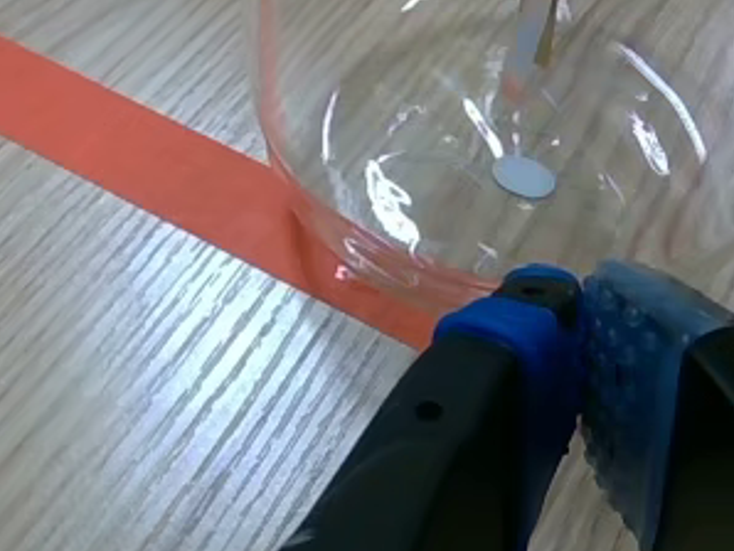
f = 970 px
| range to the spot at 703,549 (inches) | 3.8 |
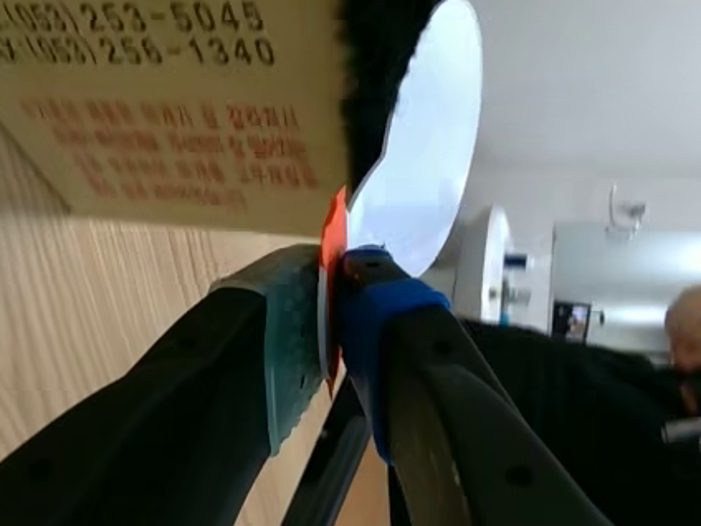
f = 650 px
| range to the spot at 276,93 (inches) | 5.4 |
